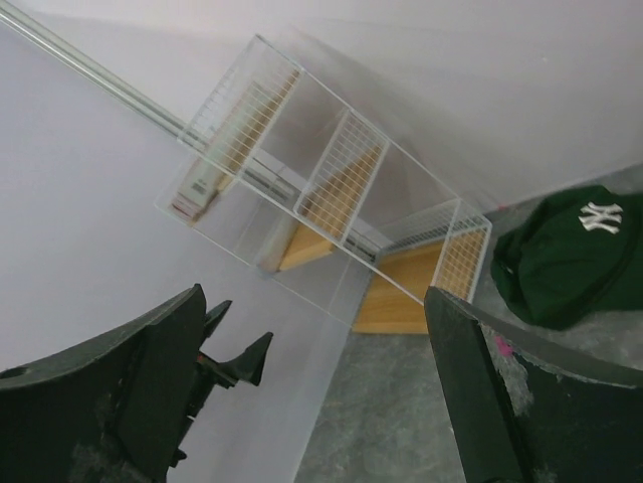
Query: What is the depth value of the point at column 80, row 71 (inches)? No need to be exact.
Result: Roughly 31 in.
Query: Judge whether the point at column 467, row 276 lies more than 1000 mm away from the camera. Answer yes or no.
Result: No.
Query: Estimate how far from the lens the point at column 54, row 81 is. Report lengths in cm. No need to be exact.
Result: Looks like 77 cm.
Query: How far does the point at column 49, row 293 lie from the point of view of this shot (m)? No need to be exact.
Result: Roughly 0.69 m from the viewpoint.
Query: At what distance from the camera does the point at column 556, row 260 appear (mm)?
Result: Estimated at 445 mm.
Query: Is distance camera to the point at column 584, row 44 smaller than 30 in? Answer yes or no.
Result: Yes.
